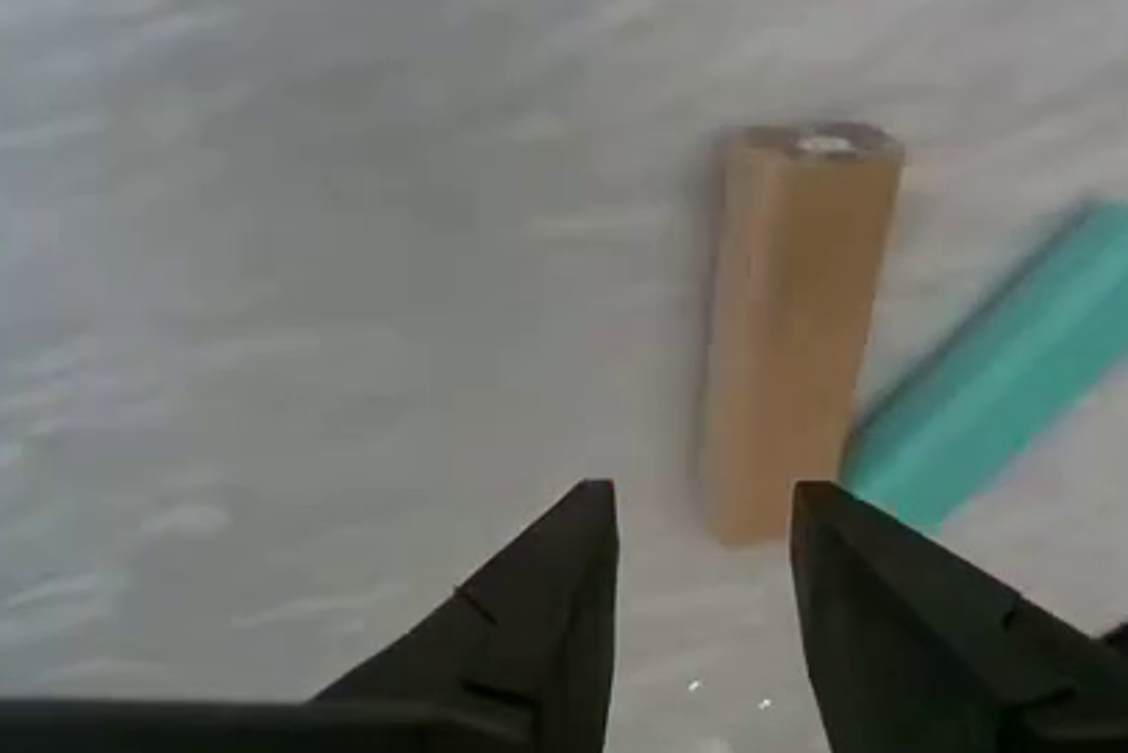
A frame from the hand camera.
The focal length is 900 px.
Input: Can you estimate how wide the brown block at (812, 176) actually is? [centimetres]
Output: 2.5cm
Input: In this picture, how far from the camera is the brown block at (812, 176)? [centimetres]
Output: 12.8cm
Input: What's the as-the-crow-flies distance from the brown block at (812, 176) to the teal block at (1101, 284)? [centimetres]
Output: 6.5cm
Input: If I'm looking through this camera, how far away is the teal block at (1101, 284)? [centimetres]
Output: 15.6cm
